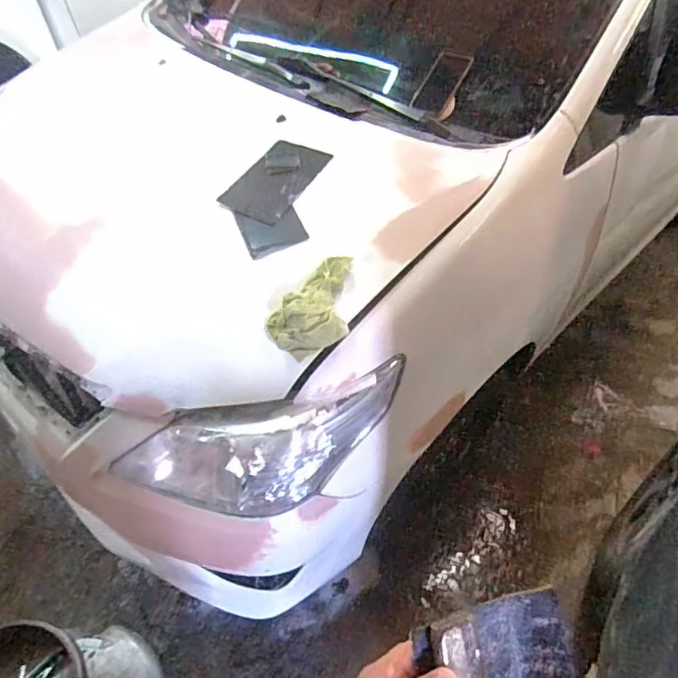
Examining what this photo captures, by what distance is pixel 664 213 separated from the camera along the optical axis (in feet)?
6.691

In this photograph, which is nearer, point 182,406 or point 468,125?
point 182,406

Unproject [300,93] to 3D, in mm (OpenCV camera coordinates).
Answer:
(-96, -605, 1242)

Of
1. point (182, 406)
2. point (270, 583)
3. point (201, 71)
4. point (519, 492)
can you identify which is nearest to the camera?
point (182, 406)

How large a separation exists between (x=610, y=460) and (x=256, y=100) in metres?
1.755

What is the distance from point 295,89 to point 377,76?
21.2cm

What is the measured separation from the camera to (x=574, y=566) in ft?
5.221

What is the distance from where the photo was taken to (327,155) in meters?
1.073

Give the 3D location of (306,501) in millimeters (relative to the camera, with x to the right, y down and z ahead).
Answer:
(-60, 302, 938)

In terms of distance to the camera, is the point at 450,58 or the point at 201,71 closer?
the point at 450,58

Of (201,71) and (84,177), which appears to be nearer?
(84,177)

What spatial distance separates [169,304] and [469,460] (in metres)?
1.197

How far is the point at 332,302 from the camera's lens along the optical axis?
85.3 centimetres

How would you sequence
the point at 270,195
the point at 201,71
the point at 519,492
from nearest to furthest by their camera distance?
1. the point at 270,195
2. the point at 201,71
3. the point at 519,492

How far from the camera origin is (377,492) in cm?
106.1

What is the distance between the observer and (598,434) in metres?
2.014

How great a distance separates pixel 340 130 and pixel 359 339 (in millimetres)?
524

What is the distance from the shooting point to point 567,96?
1.091 meters

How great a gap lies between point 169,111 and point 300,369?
870 millimetres

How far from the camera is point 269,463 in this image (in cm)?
89.0

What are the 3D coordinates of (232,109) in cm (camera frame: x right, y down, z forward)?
(-25.9, -55.9, 122.7)

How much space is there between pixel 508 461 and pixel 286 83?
1.393 metres

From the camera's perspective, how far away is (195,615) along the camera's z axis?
1.427m
